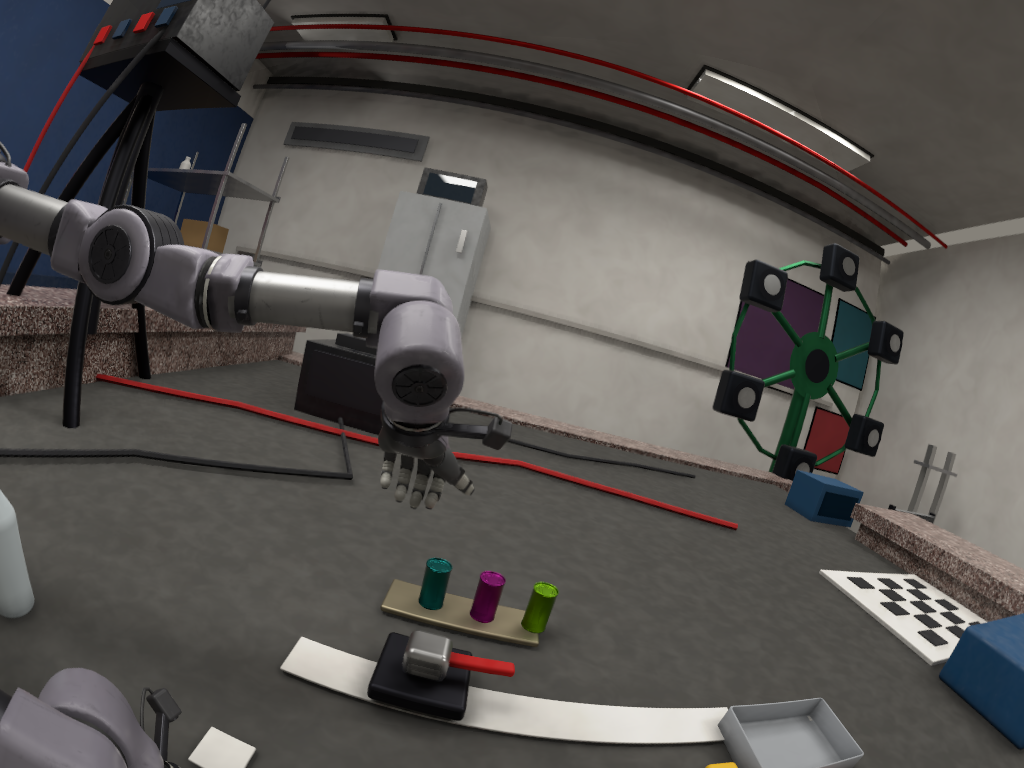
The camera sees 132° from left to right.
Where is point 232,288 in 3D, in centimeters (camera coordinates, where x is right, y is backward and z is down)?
(-24.6, -33.0, -8.4)

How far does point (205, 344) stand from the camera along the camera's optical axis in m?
1.857

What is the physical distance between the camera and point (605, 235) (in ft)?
14.141

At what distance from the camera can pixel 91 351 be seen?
110.4 centimetres

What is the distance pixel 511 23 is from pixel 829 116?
2.807m

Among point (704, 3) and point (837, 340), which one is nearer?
point (704, 3)

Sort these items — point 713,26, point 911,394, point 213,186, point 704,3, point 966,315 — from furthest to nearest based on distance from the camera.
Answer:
1. point 911,394
2. point 966,315
3. point 213,186
4. point 713,26
5. point 704,3

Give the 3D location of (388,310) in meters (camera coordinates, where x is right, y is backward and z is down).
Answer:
(-0.109, -0.377, -0.065)

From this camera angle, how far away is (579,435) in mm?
2739

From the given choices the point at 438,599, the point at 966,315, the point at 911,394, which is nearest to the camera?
the point at 438,599

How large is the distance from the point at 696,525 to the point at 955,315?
4.677 meters

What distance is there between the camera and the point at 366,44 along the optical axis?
10.316ft

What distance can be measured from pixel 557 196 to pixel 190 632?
14.926 feet

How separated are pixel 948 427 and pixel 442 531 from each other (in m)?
5.183

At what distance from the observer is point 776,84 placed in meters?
2.550

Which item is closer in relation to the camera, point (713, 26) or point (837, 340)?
point (713, 26)

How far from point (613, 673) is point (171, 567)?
30.82 inches

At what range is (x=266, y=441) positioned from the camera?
4.165ft

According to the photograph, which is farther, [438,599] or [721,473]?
[721,473]

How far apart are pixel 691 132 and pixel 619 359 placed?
2557mm

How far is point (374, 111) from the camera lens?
13.638ft

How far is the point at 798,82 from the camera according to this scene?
2396 mm

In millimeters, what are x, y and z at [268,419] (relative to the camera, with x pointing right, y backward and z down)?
(-909, -1482, 132)
